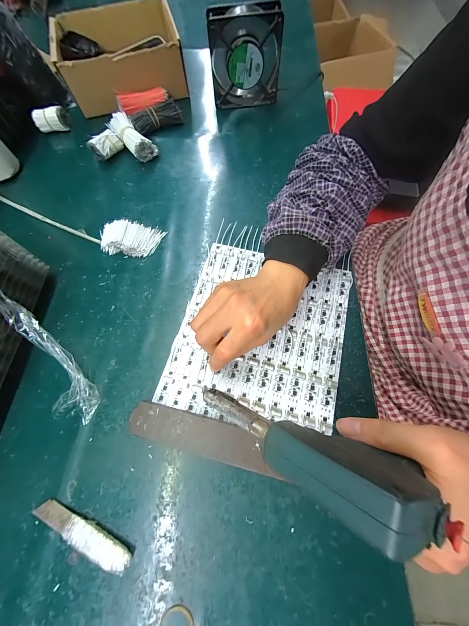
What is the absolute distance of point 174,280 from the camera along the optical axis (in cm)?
33.0

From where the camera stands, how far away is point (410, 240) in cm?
23.7

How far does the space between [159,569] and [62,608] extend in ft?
0.281

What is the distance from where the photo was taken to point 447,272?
0.202m

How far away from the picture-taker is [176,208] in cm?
38.0

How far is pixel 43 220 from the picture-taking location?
1.244 ft

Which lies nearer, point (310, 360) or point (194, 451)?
point (194, 451)

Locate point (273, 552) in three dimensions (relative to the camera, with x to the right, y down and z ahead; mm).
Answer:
(35, 217, 213)

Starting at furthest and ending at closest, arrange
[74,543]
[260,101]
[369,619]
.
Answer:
[260,101]
[74,543]
[369,619]

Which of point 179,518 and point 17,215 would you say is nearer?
point 179,518

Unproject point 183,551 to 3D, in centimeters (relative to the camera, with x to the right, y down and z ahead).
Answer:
(-4.7, 21.9, 21.7)

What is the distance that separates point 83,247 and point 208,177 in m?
0.232

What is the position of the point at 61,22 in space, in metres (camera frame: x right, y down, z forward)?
(-0.350, -0.588, 0.477)

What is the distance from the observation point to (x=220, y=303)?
0.757 ft

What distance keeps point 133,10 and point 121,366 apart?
2.283 ft

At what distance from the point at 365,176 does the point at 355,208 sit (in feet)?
0.115

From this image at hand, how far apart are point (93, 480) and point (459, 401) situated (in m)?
0.367

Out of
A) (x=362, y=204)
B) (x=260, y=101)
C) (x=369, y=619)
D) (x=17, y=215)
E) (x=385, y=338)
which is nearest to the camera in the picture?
(x=369, y=619)

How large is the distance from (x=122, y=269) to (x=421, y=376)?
1.319 ft

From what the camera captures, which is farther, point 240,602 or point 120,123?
point 120,123

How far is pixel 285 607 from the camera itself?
201mm

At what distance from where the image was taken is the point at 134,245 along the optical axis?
13.57 inches

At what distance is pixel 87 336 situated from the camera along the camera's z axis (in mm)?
302
